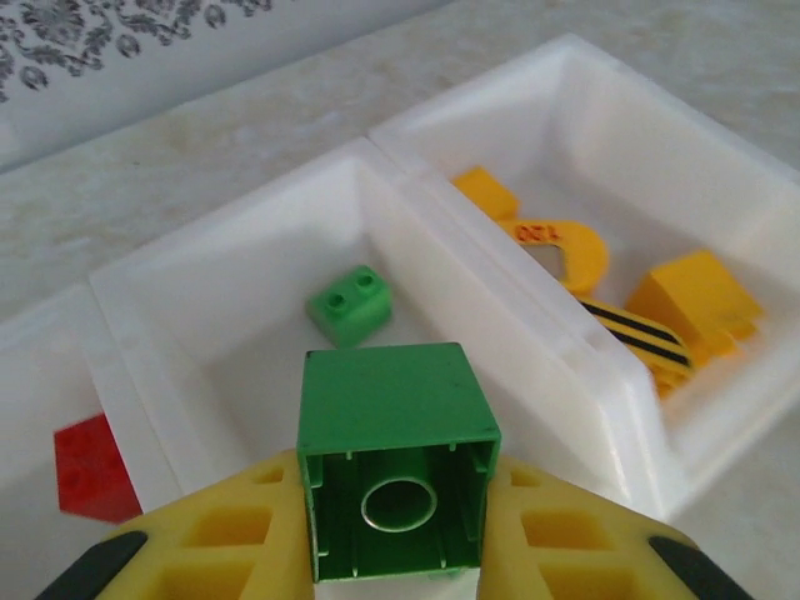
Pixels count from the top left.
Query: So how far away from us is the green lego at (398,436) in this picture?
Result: The green lego at (398,436) is at a depth of 7.6 centimeters.
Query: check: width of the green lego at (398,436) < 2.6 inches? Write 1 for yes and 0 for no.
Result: 1
